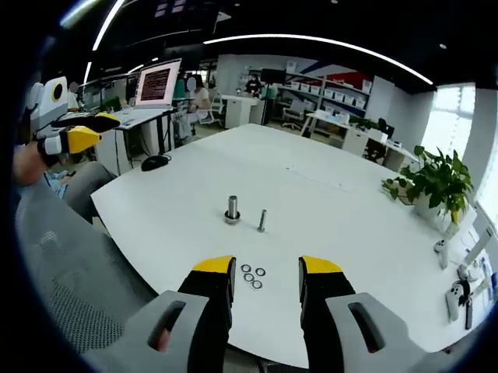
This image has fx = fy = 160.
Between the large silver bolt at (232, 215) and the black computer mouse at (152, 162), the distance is 39.9 cm.
